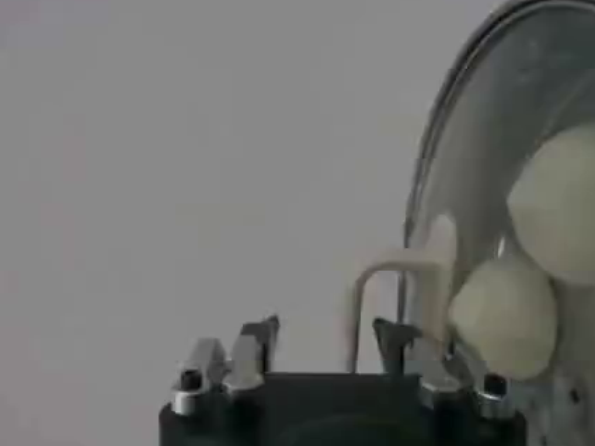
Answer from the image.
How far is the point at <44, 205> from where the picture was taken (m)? 0.529 meters
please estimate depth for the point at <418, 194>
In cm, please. 32.1 centimeters
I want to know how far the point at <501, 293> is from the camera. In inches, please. 11.0 inches
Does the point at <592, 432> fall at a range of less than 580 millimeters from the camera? Yes
